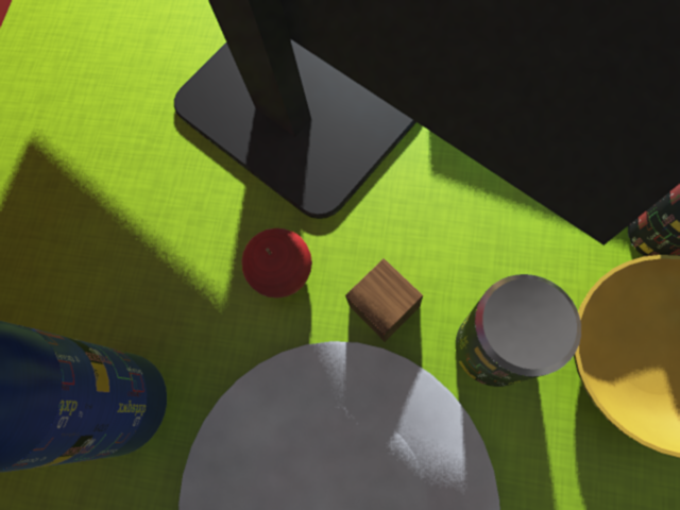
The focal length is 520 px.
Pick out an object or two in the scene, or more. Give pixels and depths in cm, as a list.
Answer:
- can (519, 332): 33.2 cm
- monitor (463, 79): 30.3 cm
- block (384, 300): 42.4 cm

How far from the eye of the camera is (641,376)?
0.427 metres

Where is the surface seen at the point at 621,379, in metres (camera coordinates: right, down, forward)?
(0.229, 0.102, 0.428)

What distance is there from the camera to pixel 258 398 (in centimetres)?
44.2

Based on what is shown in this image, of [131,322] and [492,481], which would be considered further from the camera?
[131,322]

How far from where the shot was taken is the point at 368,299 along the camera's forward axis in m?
0.426

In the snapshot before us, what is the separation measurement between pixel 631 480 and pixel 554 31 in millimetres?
354

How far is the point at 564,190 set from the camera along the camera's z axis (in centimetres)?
32.3

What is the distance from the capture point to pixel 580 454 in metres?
0.418

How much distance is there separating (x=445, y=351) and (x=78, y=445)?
0.945 feet

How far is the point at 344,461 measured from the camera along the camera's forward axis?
429mm

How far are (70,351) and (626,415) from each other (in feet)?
1.345

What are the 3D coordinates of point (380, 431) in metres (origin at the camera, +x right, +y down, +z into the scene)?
(0.034, 0.146, 0.433)

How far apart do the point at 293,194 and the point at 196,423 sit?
8.77 inches

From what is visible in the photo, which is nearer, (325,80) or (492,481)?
(492,481)

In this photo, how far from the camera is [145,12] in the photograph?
59.4 centimetres

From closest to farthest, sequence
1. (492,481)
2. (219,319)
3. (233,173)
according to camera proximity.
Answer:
(492,481) → (219,319) → (233,173)

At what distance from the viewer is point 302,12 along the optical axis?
368 millimetres
